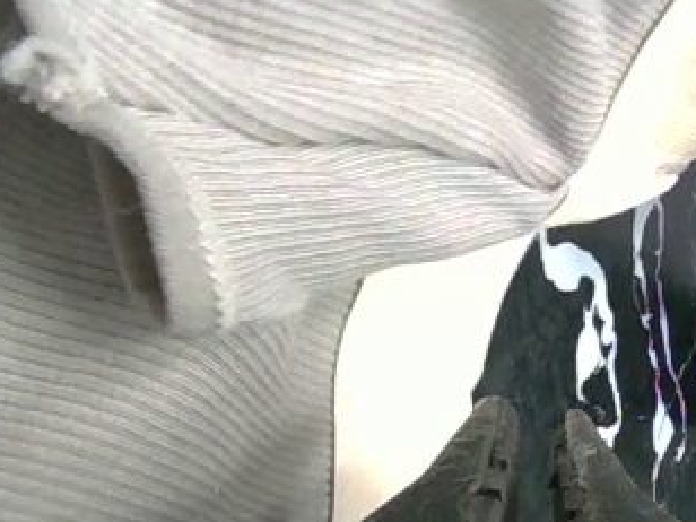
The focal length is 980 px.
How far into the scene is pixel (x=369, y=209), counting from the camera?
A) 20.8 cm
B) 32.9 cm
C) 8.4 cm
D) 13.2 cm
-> D
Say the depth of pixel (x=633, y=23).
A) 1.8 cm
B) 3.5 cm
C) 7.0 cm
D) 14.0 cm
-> D
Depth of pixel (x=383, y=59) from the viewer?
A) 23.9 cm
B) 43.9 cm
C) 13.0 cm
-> C
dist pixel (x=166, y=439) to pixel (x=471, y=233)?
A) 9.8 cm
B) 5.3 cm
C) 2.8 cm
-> B
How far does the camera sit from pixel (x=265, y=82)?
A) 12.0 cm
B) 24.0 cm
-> A
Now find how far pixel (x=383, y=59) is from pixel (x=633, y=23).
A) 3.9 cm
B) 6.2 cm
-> A
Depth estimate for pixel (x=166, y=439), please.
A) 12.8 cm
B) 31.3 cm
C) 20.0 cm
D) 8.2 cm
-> A
